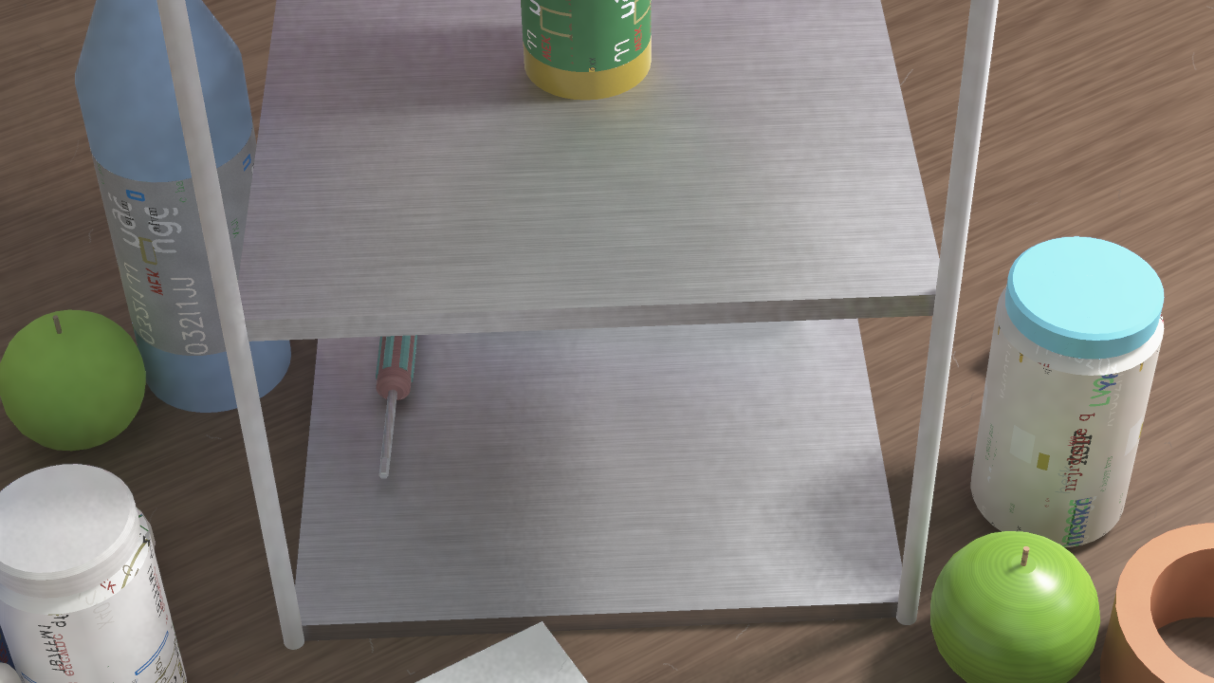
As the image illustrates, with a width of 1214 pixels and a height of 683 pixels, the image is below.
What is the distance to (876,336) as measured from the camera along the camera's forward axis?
109.5cm

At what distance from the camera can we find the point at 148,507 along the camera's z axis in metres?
1.017

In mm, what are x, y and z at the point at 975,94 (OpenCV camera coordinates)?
(131, -88, 749)

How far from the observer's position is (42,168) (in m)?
1.208

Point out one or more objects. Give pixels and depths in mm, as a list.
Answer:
- jar (1067,389): 910 mm

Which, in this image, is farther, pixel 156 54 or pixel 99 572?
pixel 156 54

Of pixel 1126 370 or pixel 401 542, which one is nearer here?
pixel 1126 370

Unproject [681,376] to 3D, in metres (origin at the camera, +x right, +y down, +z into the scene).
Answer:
(0.038, 0.017, 1.060)

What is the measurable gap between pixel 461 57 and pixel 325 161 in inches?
3.58

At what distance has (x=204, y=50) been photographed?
938mm

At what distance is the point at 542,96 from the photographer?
0.920 m

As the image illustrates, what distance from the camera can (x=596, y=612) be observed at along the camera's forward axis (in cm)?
95.1

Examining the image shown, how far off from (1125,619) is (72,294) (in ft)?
1.895

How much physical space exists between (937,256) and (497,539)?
0.266 metres

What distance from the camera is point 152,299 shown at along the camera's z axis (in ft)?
3.327

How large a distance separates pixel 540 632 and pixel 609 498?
0.357 ft

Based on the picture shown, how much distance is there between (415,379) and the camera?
1061mm

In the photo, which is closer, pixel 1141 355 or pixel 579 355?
pixel 1141 355
